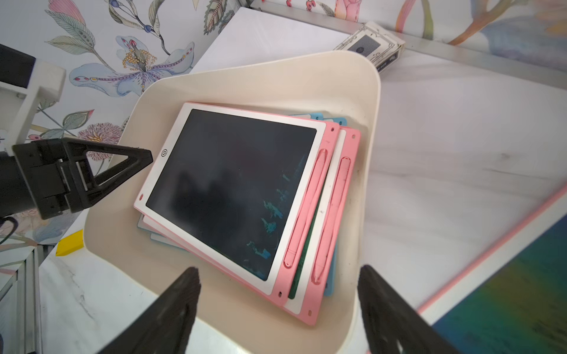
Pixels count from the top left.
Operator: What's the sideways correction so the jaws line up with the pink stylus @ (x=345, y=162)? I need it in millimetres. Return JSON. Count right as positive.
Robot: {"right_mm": 71}
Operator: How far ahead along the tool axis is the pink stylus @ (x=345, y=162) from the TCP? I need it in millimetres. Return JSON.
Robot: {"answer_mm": 129}
